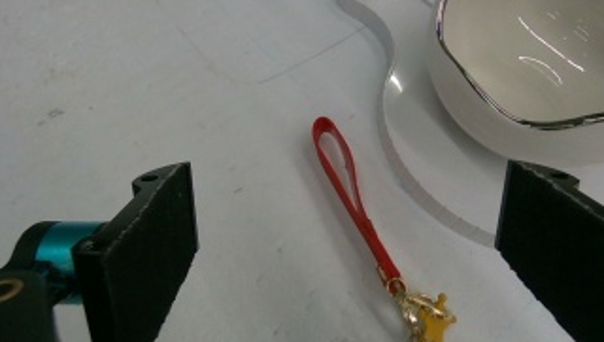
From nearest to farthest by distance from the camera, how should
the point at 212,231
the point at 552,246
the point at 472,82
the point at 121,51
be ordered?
1. the point at 552,246
2. the point at 472,82
3. the point at 212,231
4. the point at 121,51

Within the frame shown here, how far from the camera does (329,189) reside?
0.240 metres

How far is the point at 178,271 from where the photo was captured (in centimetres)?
9.0

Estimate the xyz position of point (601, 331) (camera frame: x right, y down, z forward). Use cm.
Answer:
(5.4, 2.9, 7.3)

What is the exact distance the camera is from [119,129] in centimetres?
24.8

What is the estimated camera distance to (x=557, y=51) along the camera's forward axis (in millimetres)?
252

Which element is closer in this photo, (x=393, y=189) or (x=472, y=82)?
(x=472, y=82)

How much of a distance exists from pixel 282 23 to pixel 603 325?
0.273 m

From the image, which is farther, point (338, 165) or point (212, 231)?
point (338, 165)

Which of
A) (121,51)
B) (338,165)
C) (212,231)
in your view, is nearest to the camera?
(212,231)

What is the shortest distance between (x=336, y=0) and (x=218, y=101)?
0.127 meters

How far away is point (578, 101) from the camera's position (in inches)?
9.90

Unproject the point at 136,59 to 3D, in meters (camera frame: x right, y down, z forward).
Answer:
(-0.111, -0.075, 0.275)

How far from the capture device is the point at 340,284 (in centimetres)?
21.4

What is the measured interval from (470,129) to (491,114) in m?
0.030

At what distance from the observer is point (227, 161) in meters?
0.244

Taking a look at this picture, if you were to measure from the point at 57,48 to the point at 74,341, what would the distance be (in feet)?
0.632

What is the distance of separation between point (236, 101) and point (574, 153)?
0.189m

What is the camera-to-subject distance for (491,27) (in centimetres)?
25.6

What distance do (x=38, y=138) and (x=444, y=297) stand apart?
24.3cm

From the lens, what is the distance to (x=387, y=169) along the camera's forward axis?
0.249 metres

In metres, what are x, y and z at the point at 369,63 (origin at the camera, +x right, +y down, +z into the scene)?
(0.047, -0.076, 0.287)

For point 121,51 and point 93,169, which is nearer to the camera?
point 93,169
